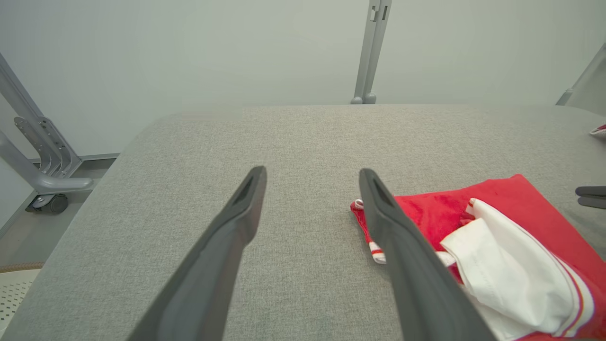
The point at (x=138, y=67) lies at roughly 604 millimetres from the camera.
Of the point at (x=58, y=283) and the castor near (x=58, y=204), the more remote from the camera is the castor near (x=58, y=204).
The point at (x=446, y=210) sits 246 millimetres from the camera.
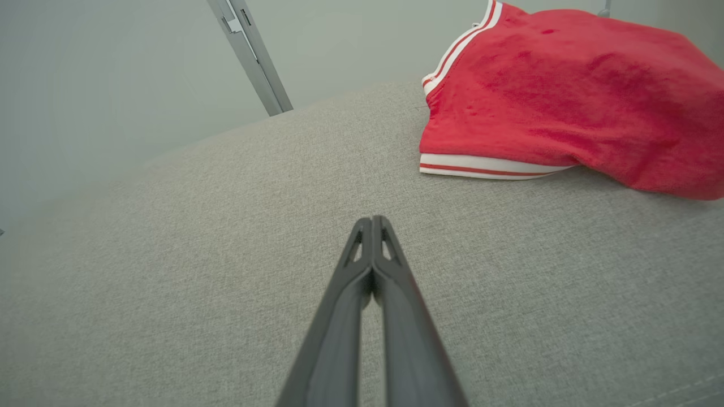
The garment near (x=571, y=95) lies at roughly 181 millimetres from the camera.
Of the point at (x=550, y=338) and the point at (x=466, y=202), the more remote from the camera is the point at (x=466, y=202).
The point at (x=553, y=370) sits 135 millimetres from the camera.
